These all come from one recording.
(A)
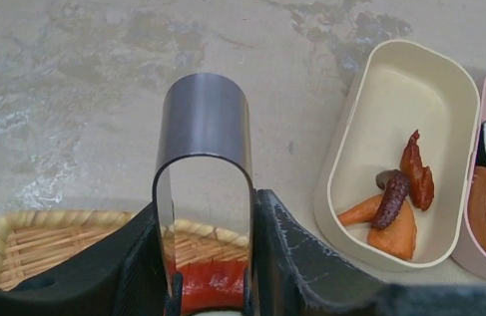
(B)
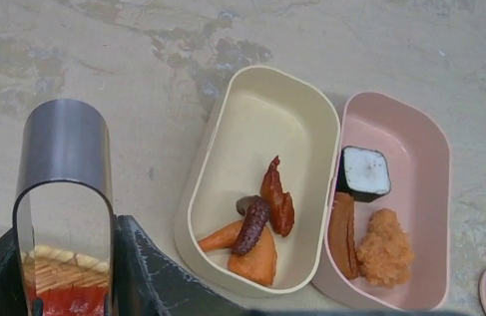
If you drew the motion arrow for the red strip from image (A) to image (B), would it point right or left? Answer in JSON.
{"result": "left"}

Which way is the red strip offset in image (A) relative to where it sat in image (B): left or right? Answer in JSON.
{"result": "right"}

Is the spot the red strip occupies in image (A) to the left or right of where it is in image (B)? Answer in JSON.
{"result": "right"}

